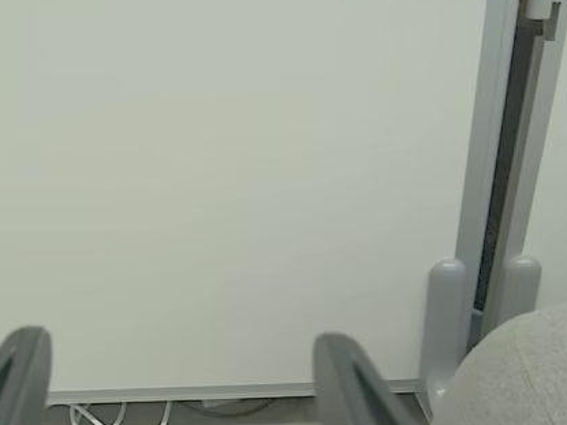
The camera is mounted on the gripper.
The image puts the surface at <426, 179> at a depth of 0.731 metres.
The surface at <377, 138> appears at a camera distance of 0.710 metres.
The camera sees the surface at <302, 47> at a depth of 0.670 metres.
The range from the camera to the surface at <338, 34> is 0.669 metres.
The estimated distance from the surface at <420, 183> to the surface at <338, 34> is 0.176 metres.
Relative to the camera, the surface at <381, 105> sits at a depth of 0.697 metres.
Seen from the camera, the surface at <420, 183> lies at a depth of 0.732 metres.
Relative to the camera, the surface at <14, 142> sits at a depth of 0.676 metres.
